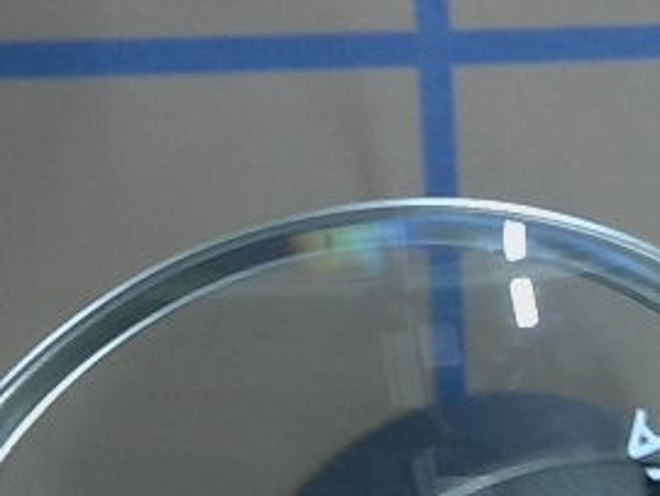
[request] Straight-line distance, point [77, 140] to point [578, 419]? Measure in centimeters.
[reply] About 15.9 centimeters apart.
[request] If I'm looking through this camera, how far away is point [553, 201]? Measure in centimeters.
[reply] It's about 33.2 centimeters away.
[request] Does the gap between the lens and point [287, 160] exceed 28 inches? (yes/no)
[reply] no
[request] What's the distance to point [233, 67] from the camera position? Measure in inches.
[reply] About 12.5 inches.
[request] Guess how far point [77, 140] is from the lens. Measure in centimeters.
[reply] The depth is 31.4 centimeters.
